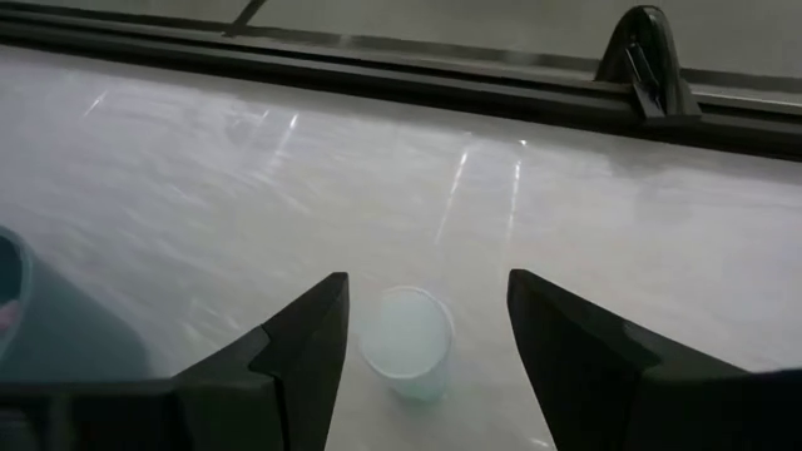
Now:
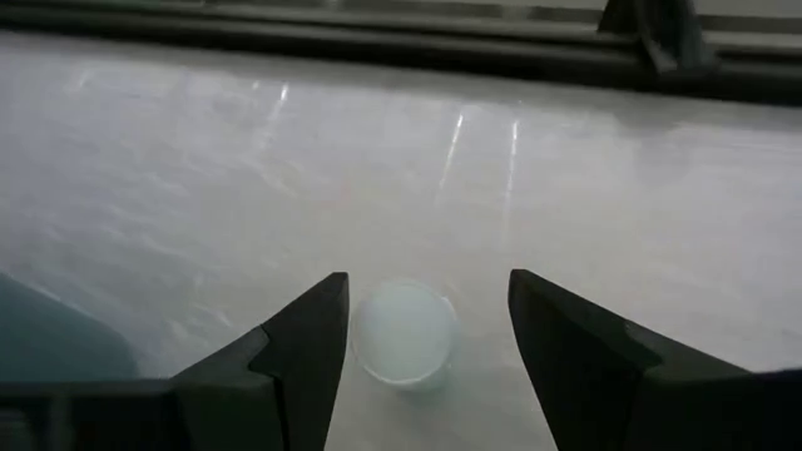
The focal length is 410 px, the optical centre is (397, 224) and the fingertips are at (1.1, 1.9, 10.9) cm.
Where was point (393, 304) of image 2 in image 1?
[394, 308]
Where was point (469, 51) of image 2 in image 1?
[475, 91]
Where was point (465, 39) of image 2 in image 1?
[470, 79]
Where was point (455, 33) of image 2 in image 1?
[461, 73]
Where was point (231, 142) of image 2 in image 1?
[244, 161]
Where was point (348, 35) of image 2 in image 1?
[359, 70]
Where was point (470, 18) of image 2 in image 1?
[475, 60]
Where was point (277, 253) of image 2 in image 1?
[286, 262]
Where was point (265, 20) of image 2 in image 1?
[279, 54]
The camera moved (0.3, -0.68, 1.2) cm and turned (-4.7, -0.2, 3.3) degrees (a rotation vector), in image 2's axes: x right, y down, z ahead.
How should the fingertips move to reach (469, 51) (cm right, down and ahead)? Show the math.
Match in image 1: (475, 91)
Lens distortion: small
Corrected for the turn = (475, 91) rotated by (4.7, 0.2, -3.3) degrees = (470, 48)
Parallax in y = 48 - 51 = -3 px, too small to triangulate
Depth: about 20.9 cm
Right of the camera = (x - centre x) * depth / focal length = (469 - 397) * 20.9 / 410 = 3.7 cm
Down from the camera = (y - centre y) * depth / focal length = (51 - 224) * 20.9 / 410 = -8.8 cm
Offset = (right, down, depth) - fingertips = (3.7, -8.8, 20.9) - (1.1, 1.9, 10.9) = (2.6, -10.7, 10.0) cm
Would the fingertips close on that exact spot? no
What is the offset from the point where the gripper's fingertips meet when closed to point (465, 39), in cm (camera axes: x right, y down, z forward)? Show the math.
Match in image 1: (470, 79)
Lens distortion: small
Corrected for the turn = (470, 79) rotated by (4.7, 0.2, -3.3) degrees = (464, 36)
Parallax in y = 36 - 39 = -3 px, too small to triangulate
Depth: about 21.3 cm
Right of the camera = (x - centre x) * depth / focal length = (465 - 397) * 21.3 / 410 = 3.5 cm
Down from the camera = (y - centre y) * depth / focal length = (39 - 224) * 21.3 / 410 = -9.6 cm
Offset = (right, down, depth) - fingertips = (3.5, -9.6, 21.3) - (1.1, 1.9, 10.9) = (2.4, -11.5, 10.4) cm
Would the fingertips close on that exact spot? no
